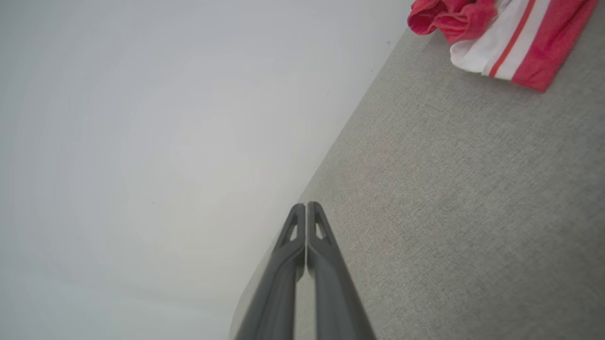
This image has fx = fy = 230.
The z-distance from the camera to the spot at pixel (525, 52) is 0.141 m.
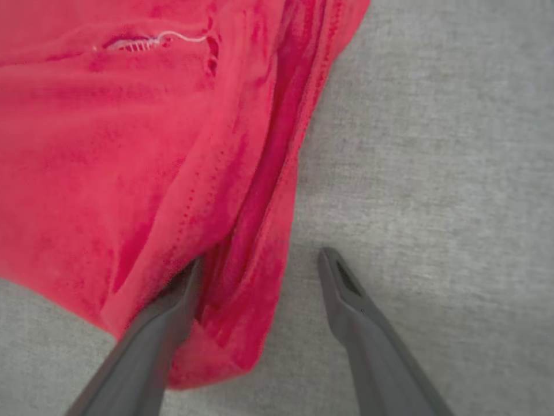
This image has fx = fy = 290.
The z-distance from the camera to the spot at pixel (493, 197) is 0.098 m.
